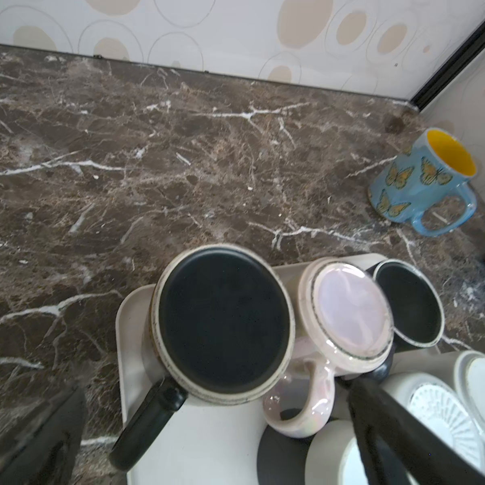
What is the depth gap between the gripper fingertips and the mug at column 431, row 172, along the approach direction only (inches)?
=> approximately 12.0 inches
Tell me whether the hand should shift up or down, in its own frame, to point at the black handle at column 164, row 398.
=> down
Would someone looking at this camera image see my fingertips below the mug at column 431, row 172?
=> yes
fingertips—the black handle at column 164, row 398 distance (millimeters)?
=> approximately 87 millimeters
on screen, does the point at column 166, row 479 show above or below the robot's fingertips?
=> below
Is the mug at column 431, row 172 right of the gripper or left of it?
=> right
